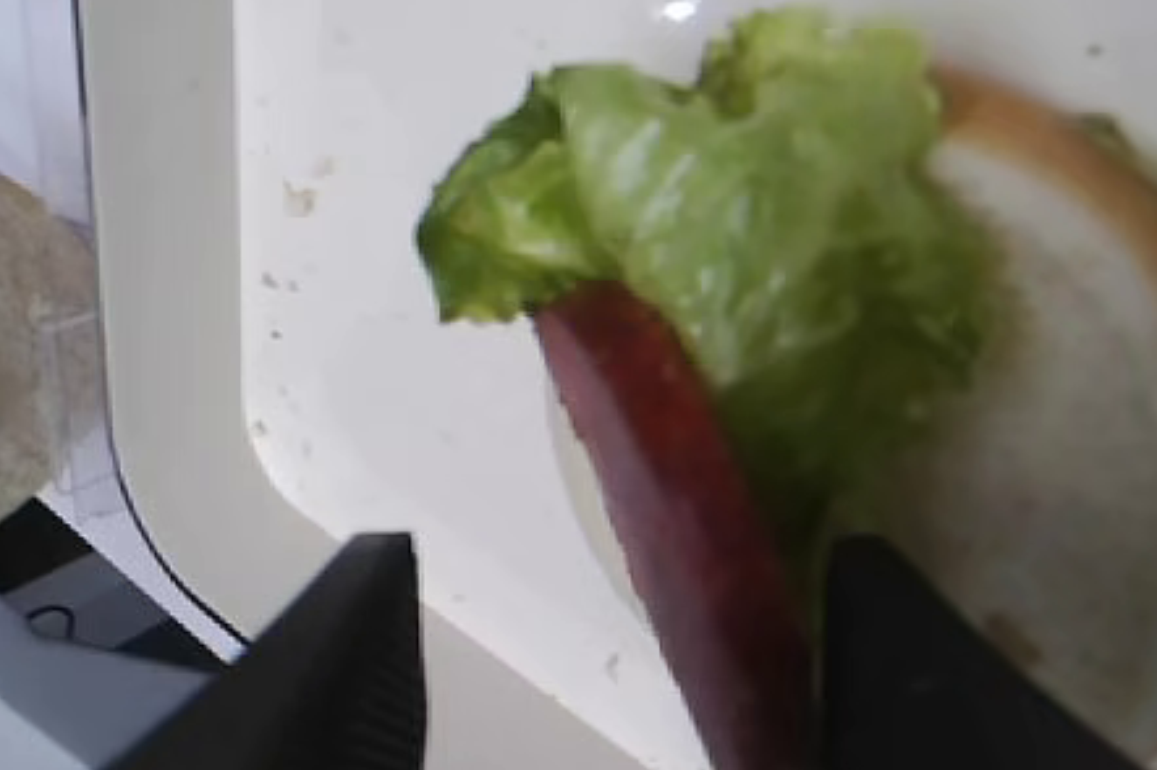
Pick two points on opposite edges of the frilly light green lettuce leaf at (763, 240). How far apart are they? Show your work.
Physical span ≈ 5.1 cm
Opposite edges: (545, 74), (957, 388)
Apparent span = √((957 - 545)² + (388 - 74)²) = 518 px
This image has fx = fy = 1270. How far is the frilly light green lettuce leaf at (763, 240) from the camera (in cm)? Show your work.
Depth = focal length × physical span / apparent span = 1270 × 5.1 / 518 = 12.5 cm
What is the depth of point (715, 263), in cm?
11.7
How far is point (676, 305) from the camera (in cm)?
12.0
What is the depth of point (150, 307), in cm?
24.2
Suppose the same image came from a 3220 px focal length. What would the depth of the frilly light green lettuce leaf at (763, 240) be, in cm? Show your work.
Depth = focal length × physical span / apparent span = 3220 × 5.1 / 518 = 31.7 cm
